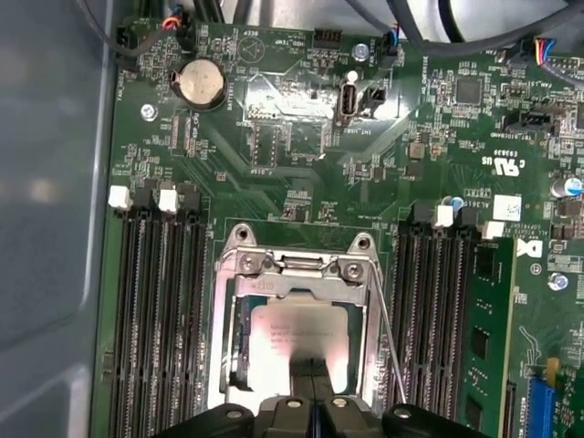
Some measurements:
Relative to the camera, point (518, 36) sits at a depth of 16 cm.
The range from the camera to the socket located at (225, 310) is 16 cm.
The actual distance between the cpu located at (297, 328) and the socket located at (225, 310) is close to 3 cm.
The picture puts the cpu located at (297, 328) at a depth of 16 cm.
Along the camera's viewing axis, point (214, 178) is 17 cm out.
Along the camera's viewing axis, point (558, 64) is 17 cm out.
